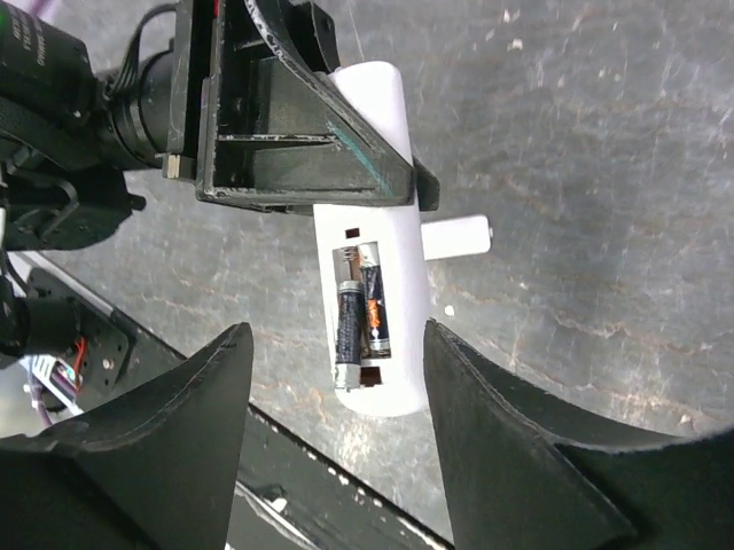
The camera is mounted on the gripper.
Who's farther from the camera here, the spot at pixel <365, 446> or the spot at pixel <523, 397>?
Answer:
The spot at pixel <365, 446>
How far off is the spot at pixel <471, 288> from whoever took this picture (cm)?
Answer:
Around 36.7 centimeters
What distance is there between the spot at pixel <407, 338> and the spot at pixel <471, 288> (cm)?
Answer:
Around 18.8 centimeters
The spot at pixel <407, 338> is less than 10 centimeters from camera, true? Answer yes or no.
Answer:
No
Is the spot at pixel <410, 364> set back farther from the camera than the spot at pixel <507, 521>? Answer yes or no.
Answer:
Yes
